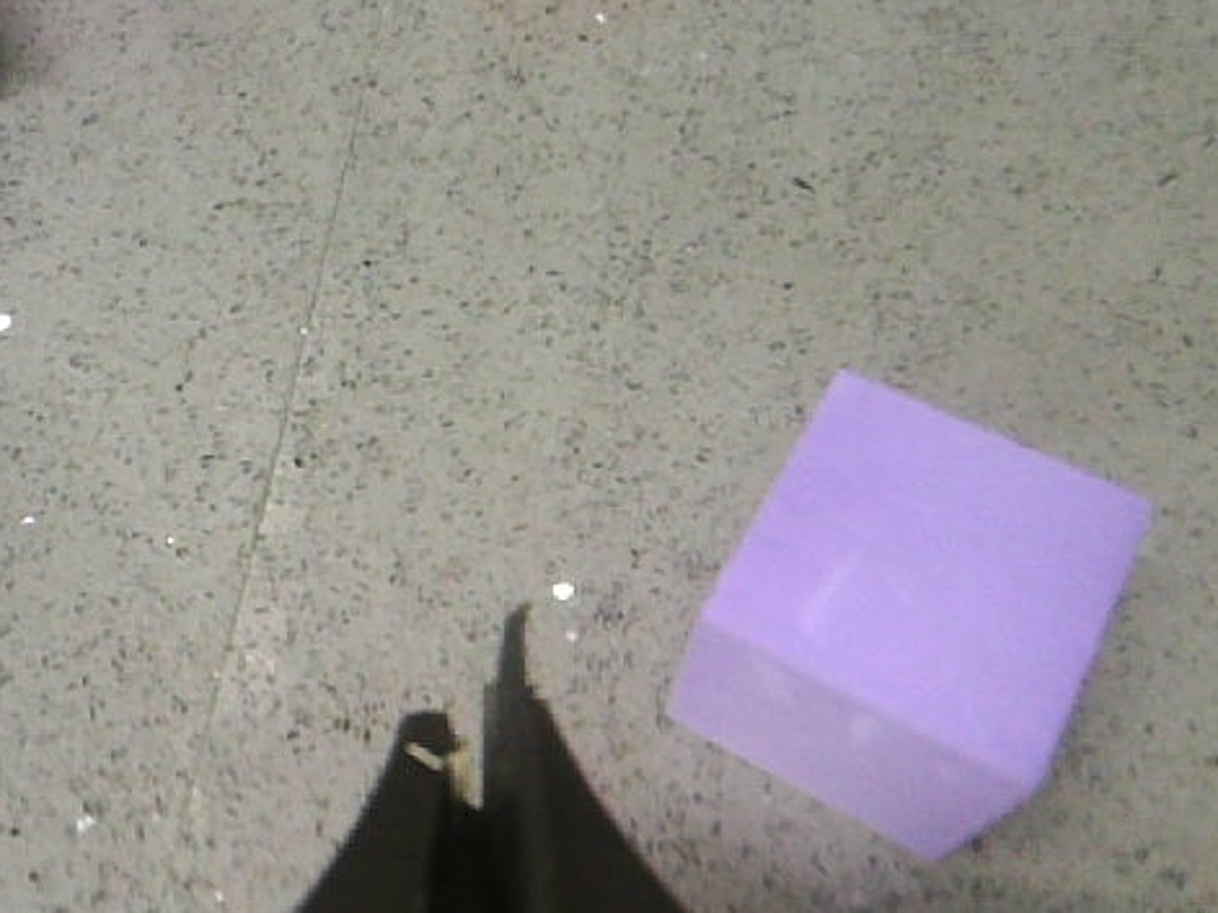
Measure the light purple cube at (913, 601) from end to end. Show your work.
Actual size ≈ 8.0 cm
Opposite edges: (825, 803), (990, 429)
Size in pixels = √((990 - 825)² + (803 - 429)²) = 409 px
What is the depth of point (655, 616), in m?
0.283
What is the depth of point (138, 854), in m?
0.264
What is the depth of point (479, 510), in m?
0.298
